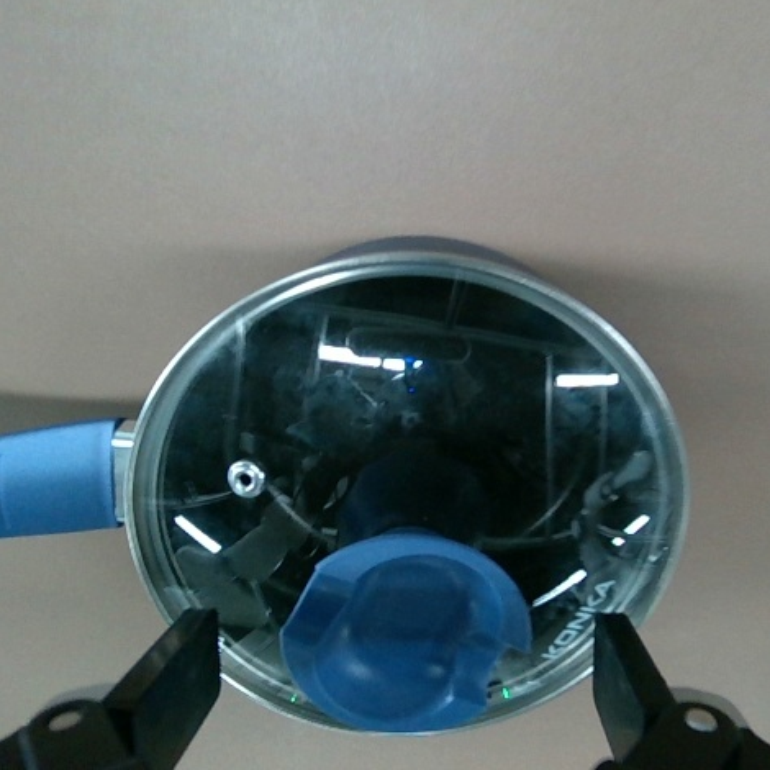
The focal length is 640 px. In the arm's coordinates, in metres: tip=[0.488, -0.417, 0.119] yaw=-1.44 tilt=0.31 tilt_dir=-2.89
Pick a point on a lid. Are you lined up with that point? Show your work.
Lid: at (412, 474)
Where the gripper would land: (409, 623)
Error right in the picture ≈ 0.001 m
Error up in the picture ≈ 0.024 m
Picture right, in the arm's axes = (cos(yaw), sin(yaw)) = (cos(-1.44), sin(-1.44)) = (0.130, -0.991)
Picture up, in the arm's axes = (-sin(yaw), cos(yaw)) = (0.991, 0.130)
Move = error right × picture right + error up × picture up = 0.001 × (0.130, -0.991) + 0.024 × (0.991, 0.130) = (0.024, 0.002) m
New position = tip + move = (0.488, -0.417) + (0.024, 0.002) = (0.512, -0.415) m
Length of the move = √(0.024² + 0.002²) = 0.024 m
Lined up (within 0.02 m)? 0.024 ≥ 0.02, so no
